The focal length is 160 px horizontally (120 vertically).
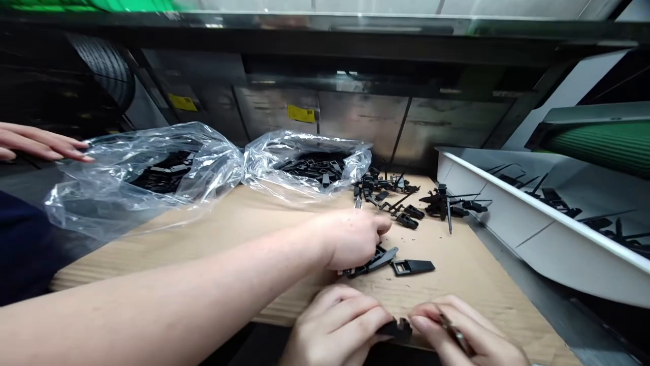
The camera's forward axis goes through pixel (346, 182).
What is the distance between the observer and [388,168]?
1.988ft

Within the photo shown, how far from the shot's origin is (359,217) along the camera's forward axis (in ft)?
0.629

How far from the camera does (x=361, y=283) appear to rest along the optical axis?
19.7cm

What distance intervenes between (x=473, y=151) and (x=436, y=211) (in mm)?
313

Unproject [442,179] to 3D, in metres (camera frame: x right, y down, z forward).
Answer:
(0.269, -0.010, 0.454)

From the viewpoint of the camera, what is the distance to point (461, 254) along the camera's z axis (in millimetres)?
246

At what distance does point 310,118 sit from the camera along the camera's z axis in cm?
48.5

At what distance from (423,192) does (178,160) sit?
2.075ft

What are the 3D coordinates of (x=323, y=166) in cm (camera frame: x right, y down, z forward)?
(-6.4, -5.7, 43.6)

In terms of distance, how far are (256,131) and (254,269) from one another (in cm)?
62.8

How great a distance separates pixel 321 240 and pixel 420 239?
0.630ft

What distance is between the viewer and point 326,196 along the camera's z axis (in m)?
0.320

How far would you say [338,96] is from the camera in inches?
18.31

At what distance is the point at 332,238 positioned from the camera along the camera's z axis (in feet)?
0.532

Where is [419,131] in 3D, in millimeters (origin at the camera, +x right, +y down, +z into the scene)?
(374, -352, 842)

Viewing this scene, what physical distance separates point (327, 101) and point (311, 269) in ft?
1.783

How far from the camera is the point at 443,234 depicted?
0.280 metres
